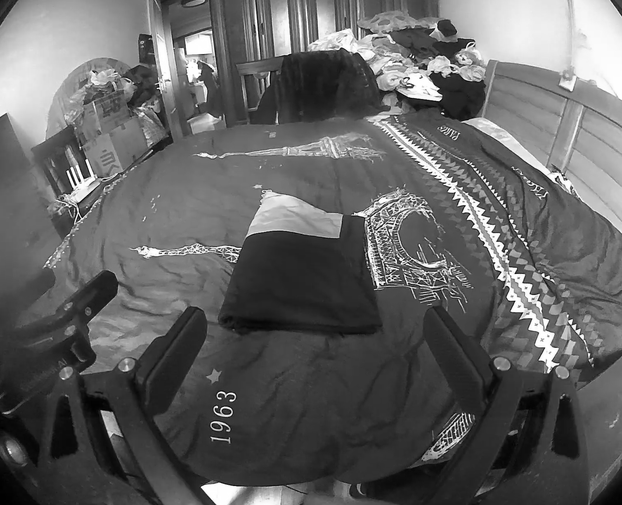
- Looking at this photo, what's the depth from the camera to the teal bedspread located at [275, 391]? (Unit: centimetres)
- Looking through the camera, the teal bedspread located at [275, 391] is about 31.4cm away.
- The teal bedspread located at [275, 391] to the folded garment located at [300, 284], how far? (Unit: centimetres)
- The direct distance between the teal bedspread located at [275, 391] and the folded garment located at [300, 284] works out to 18.7cm.
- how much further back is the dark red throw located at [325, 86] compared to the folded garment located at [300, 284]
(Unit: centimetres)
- The extra depth of the dark red throw located at [325, 86] over the folded garment located at [300, 284] is 90.7cm.
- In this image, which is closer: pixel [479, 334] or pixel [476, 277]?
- In the depth comparison of pixel [479, 334] and pixel [476, 277], the closer one is pixel [479, 334].
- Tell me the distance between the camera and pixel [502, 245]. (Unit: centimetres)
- Pixel [502, 245] sits 47.8cm from the camera.
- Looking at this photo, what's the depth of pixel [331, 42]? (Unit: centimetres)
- The estimated depth of pixel [331, 42] from the camera is 135.8cm.
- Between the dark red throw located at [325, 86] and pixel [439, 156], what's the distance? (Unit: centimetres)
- Between the dark red throw located at [325, 86] and pixel [439, 156], the distance is 95.3cm.
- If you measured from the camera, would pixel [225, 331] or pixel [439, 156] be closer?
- Comparing pixel [225, 331] with pixel [439, 156], the nearer to the camera is pixel [225, 331].
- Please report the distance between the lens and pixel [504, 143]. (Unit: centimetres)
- In this image, the depth of pixel [504, 143] is roughly 77.6cm.
